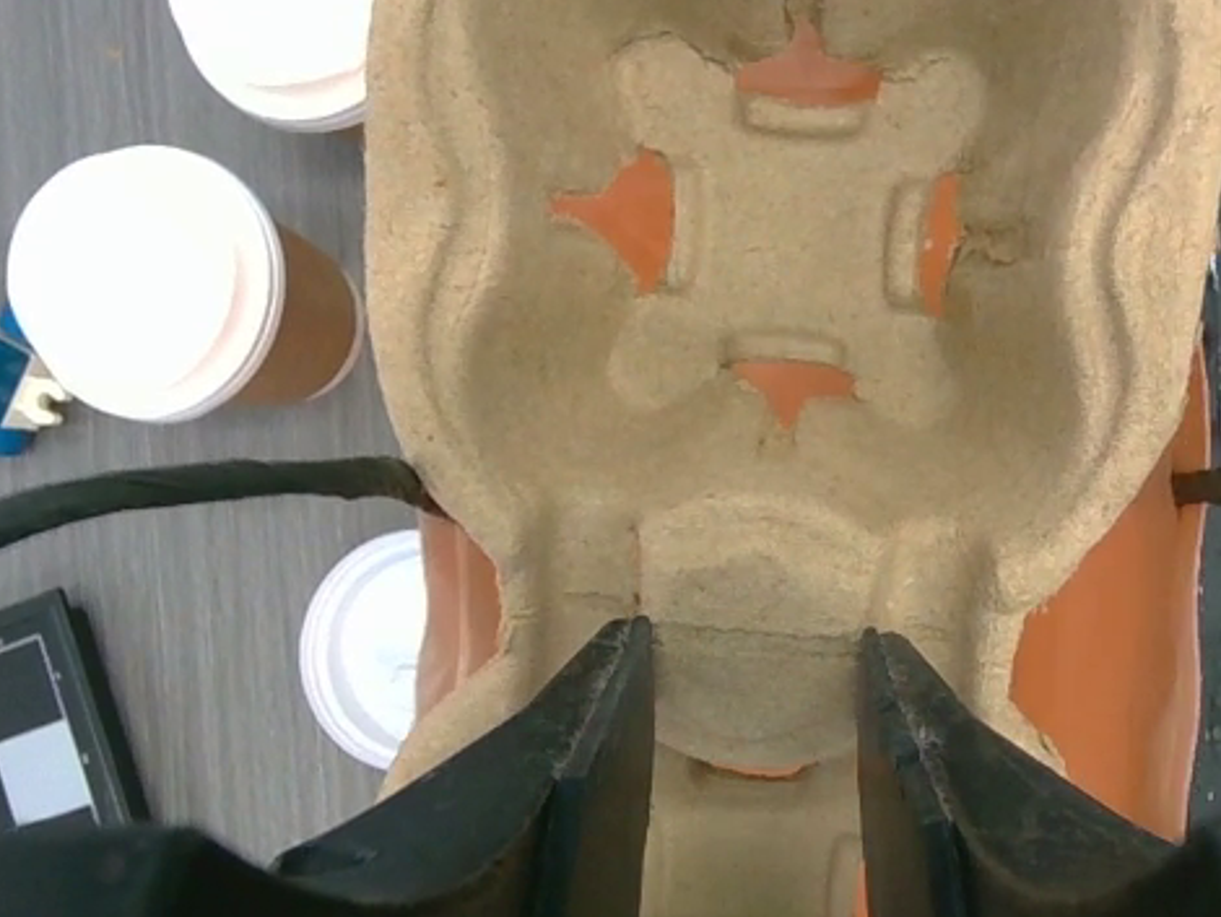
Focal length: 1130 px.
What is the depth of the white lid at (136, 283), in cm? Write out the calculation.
Physical span ≈ 8.9 cm
Edge pixels: (9, 283), (284, 283)
Span in pixels = 284 - 9 = 275 px
Distance = focal length × physical span / span in pixels = 1130 × 8.9 / 275 = 36.6 cm
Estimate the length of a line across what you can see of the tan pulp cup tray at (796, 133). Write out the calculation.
Physical span ≈ 9.0 cm
Edge pixels: (442, 502), (1139, 502)
Span in pixels = 1139 - 442 = 697 px
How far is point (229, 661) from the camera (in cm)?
46.1
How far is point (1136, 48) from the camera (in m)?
0.13
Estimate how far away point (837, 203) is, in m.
0.17
